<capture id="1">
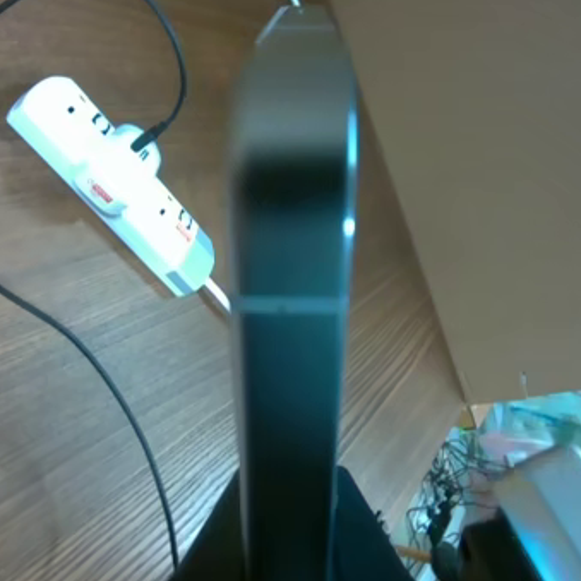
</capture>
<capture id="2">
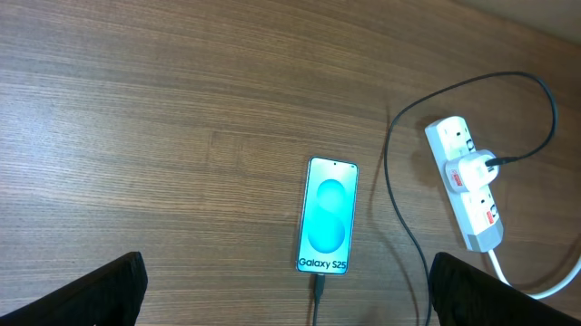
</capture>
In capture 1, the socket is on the left.
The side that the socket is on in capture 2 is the right.
